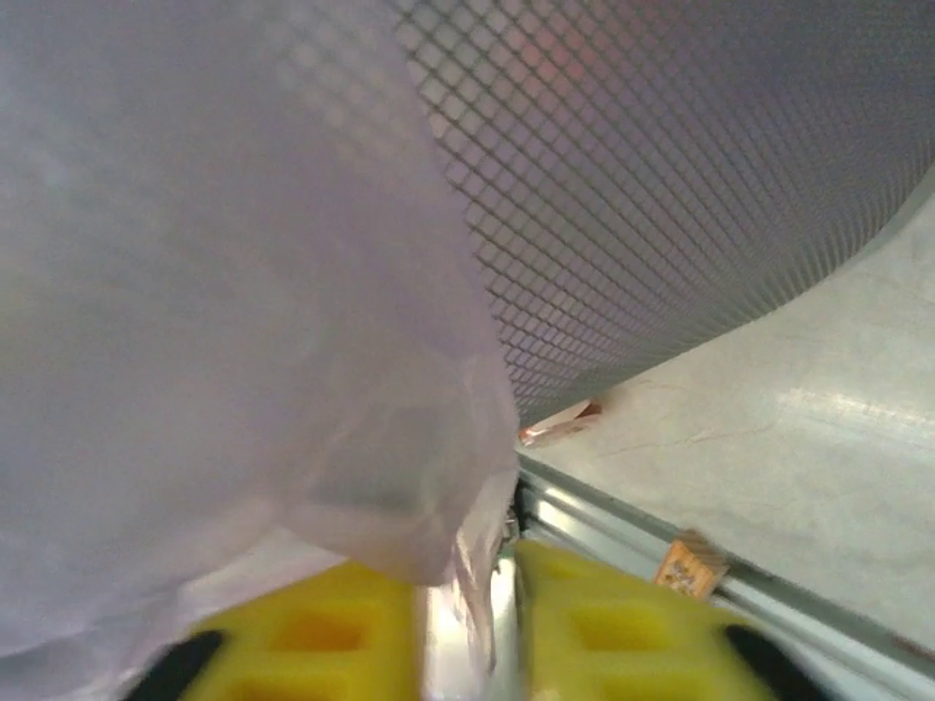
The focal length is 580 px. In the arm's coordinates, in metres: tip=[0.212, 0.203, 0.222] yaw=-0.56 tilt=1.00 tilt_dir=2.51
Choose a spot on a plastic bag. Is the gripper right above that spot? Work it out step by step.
Plastic bag: pixel (249, 339)
Spot straight below the gripper: right of the picture
Offset right in the picture ≈ -0.018 m
Offset up in the picture ≈ 0.040 m
Picture right, in the arm's axes = (cos(yaw), sin(yaw)) = (cos(-0.56), sin(-0.56)) = (0.847, -0.531)
Picture up, in the arm's axes = (-sin(yaw), cos(yaw)) = (0.531, 0.847)
Move = offset right * picture right + offset up * picture up = -0.018 * (0.847, -0.531) + 0.040 * (0.531, 0.847) = (0.006, 0.043) m
Target = tip + move = (0.212, 0.203) + (0.006, 0.043) = (0.218, 0.246) m
Length of the move = sqrt(0.006^2 + 0.043^2) = 0.043 m
Lined up (within 0.02 m)? 0.043 >= 0.02, so no
